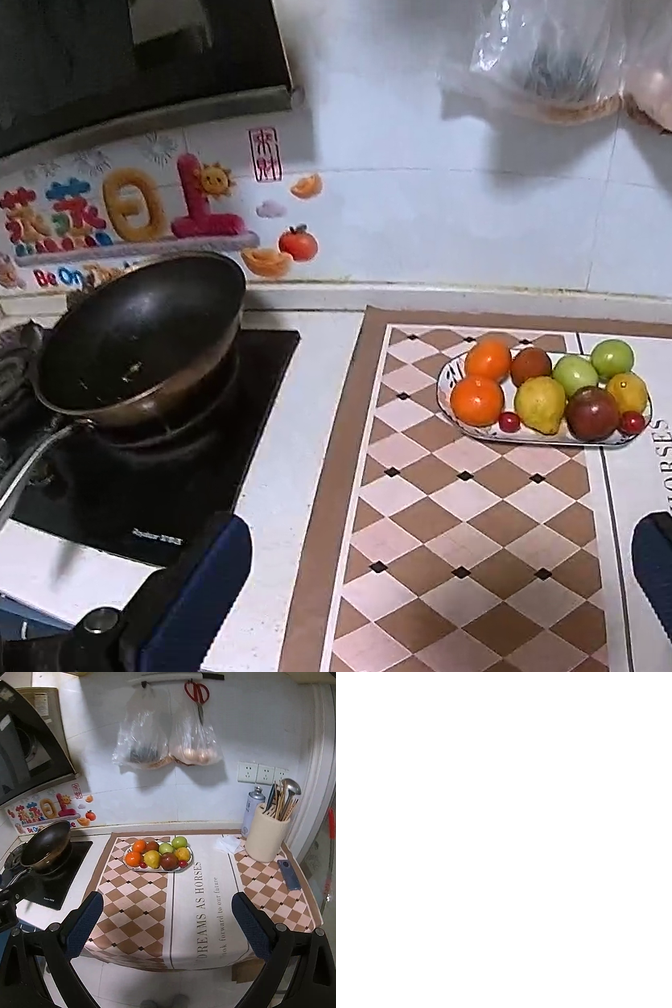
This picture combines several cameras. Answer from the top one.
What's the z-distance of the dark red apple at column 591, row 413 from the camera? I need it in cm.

Roughly 48.7 centimetres

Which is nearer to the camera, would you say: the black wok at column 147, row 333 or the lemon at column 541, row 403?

The lemon

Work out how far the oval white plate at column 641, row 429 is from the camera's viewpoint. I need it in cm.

Roughly 48.3 centimetres

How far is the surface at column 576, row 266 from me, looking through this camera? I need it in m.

Roughly 0.665 metres

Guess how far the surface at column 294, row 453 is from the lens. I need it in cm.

Roughly 58.6 centimetres

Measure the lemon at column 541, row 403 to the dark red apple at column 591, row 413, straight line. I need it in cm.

Roughly 5.9 centimetres

